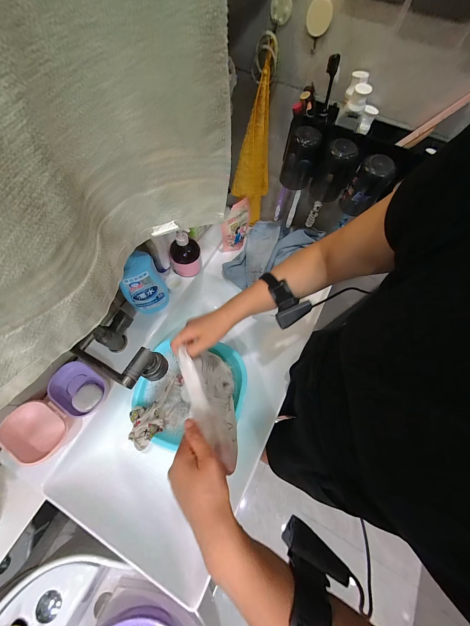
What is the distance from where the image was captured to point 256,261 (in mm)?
624

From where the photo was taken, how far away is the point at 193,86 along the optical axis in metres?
0.20

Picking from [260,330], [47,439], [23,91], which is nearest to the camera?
[23,91]

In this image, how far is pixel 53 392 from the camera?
20.20 inches

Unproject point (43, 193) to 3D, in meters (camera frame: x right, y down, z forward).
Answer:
(-0.145, -0.091, 0.167)

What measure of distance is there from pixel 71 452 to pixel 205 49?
2.407ft

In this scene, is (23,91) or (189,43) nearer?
(23,91)

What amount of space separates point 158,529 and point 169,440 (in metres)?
0.18

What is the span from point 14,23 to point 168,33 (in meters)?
0.10

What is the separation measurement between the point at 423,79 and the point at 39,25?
0.56 meters

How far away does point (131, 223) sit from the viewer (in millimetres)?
303

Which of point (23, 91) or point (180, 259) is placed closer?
point (23, 91)

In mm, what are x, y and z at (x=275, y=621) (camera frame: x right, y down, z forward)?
(36, 285, 221)

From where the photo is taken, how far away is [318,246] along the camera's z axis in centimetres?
39.7

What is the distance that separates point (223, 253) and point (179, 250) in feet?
0.61

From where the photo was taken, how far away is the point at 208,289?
755mm

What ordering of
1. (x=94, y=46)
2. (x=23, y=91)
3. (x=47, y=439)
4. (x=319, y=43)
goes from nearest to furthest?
1. (x=23, y=91)
2. (x=94, y=46)
3. (x=319, y=43)
4. (x=47, y=439)

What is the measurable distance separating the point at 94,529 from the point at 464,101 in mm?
1036

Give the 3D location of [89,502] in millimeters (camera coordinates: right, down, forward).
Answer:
(-313, 402, 494)

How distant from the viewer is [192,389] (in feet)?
1.28

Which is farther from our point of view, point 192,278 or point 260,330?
point 260,330

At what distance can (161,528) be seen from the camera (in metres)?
0.52

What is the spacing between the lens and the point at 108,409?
0.62 meters
